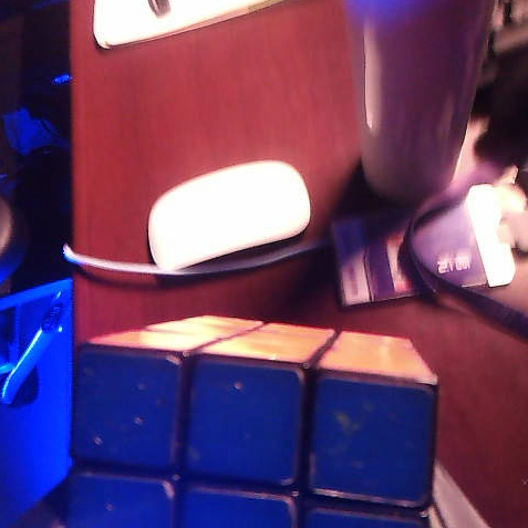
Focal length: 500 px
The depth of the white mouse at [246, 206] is 34 centimetres.
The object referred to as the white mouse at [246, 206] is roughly 11 centimetres long.
